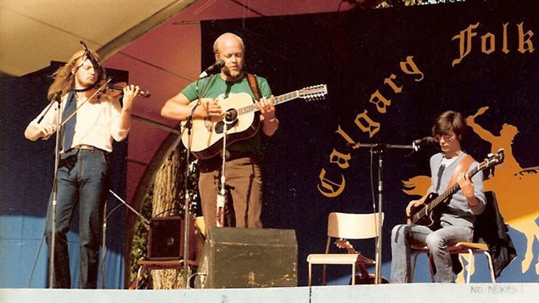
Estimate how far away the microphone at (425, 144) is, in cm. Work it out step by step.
Opposite edges: (412, 146), (435, 139)
Actual size across the line of sight ≈ 17.9 cm
Apparent size = sqrt((435 - 412)^2 + (146 - 139)^2) = 24 px
Focal length ≈ 1900 px
Distance = focal length * actual size / apparent size = 1900 * 17.9 / 24 = 1417.1 cm
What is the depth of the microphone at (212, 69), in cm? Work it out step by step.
Opposite edges: (198, 78), (223, 61)
Actual size across the line of sight ≈ 22.0 cm
Apparent size = sqrt((223 - 198)^2 + (78 - 61)^2) = 30 px
Distance = focal length * actual size / apparent size = 1900 * 22.0 / 30 = 1393.3 cm
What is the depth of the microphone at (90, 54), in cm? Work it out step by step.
Opposite edges: (79, 40), (97, 67)
Actual size across the line of sight ≈ 24.1 cm
Apparent size = sqrt((97 - 79)^2 + (67 - 40)^2) = 32 px
Distance = focal length * actual size / apparent size = 1900 * 24.1 / 32 = 1430.9 cm
